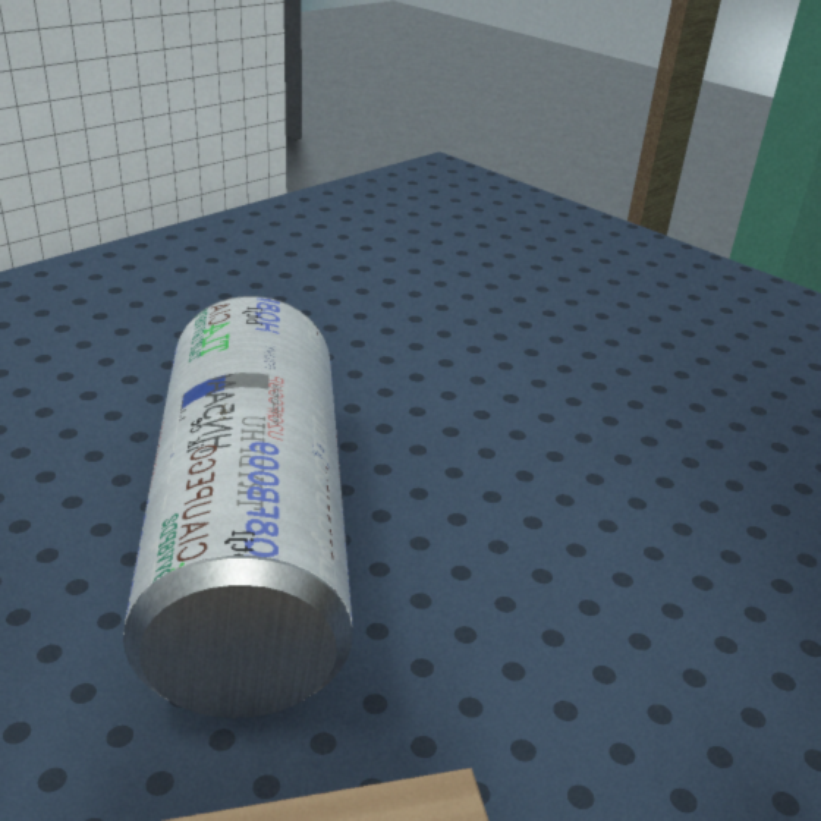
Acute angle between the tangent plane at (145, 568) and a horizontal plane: 54°
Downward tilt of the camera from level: 34°
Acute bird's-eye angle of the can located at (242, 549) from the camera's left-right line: 83°
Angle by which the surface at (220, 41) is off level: 90°
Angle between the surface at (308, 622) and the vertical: 0°
